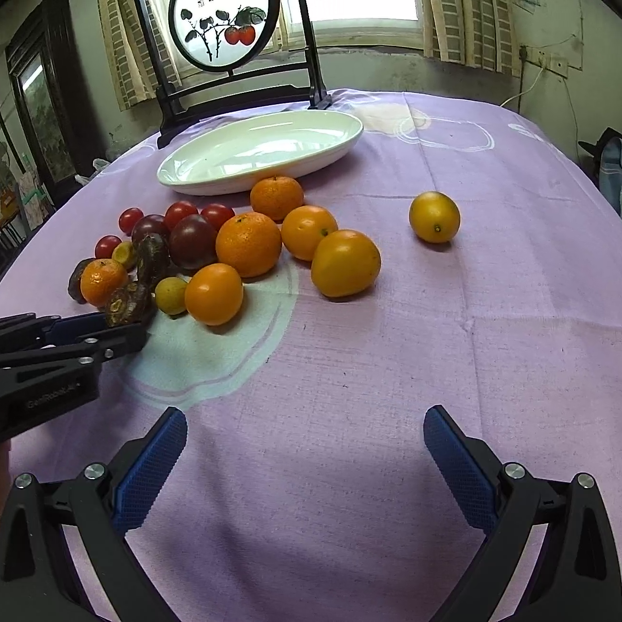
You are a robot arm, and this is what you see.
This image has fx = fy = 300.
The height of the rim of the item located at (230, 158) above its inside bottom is 3.1cm.
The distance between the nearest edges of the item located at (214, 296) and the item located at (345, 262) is 4.0cm.
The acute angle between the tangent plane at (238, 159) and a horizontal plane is 1°.
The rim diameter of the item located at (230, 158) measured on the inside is 23.0cm.
